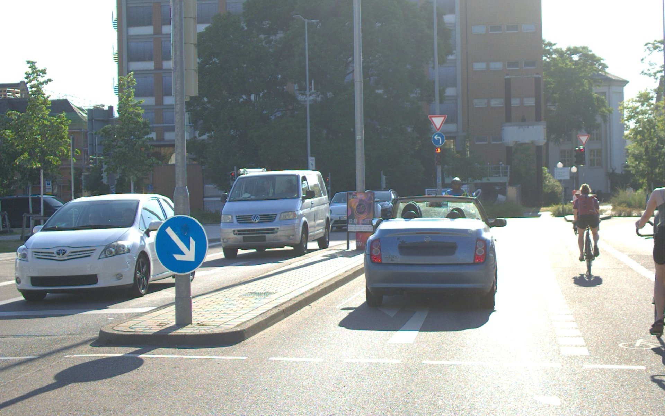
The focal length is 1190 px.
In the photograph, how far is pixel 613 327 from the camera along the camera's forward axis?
13119 millimetres

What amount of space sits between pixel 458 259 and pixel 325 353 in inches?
138

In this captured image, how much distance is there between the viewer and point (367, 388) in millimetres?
9117

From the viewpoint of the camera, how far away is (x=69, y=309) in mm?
15703

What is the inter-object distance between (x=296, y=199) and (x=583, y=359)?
1646cm

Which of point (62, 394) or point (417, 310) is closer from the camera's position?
point (62, 394)

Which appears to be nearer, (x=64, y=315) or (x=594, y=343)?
(x=594, y=343)

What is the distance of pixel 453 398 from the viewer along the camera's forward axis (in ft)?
28.5

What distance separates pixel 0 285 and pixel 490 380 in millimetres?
13039

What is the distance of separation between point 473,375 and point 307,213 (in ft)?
55.9

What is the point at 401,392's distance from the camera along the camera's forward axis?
896cm

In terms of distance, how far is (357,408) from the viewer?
27.6 feet

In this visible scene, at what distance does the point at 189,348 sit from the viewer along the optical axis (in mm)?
11578

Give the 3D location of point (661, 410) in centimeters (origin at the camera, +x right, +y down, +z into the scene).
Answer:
(231, 143, 830)

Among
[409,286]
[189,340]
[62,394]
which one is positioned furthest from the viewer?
[409,286]

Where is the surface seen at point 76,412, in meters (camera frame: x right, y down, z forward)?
(-1.75, 1.43, 8.19)

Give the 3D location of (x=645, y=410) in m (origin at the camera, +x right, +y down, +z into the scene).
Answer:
(2.20, 1.43, 8.27)

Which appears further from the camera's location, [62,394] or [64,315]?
[64,315]

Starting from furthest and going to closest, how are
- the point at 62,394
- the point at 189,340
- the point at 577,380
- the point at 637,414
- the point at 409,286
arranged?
the point at 409,286 > the point at 189,340 > the point at 577,380 > the point at 62,394 > the point at 637,414

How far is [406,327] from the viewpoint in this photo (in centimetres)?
1315

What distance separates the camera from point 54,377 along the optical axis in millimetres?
9716

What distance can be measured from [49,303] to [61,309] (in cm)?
86

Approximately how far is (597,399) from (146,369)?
375 cm
